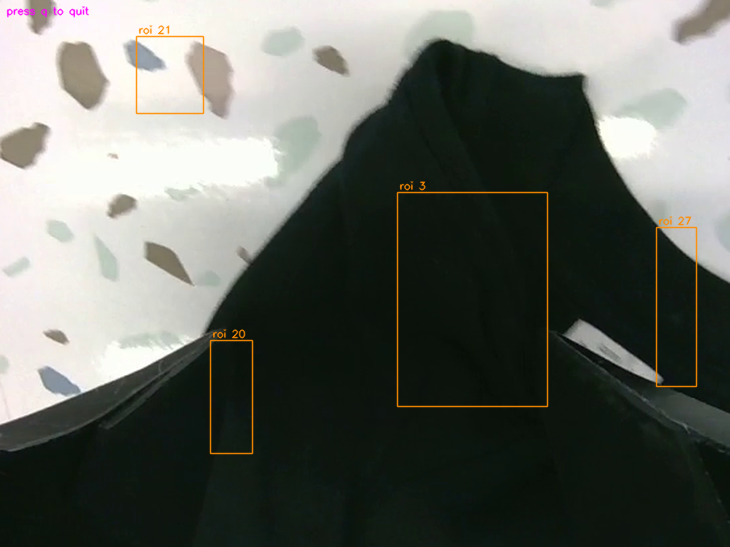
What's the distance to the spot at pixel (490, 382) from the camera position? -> ~15.6cm
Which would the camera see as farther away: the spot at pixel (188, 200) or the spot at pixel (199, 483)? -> the spot at pixel (188, 200)
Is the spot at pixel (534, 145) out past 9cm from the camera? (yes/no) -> yes
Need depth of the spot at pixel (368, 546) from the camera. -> ~17.5cm
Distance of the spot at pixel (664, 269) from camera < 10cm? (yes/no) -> no
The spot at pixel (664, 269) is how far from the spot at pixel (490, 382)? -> ~5.9cm
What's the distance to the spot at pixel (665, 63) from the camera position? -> ~13.3cm
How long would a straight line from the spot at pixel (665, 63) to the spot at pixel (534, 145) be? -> ~3.9cm
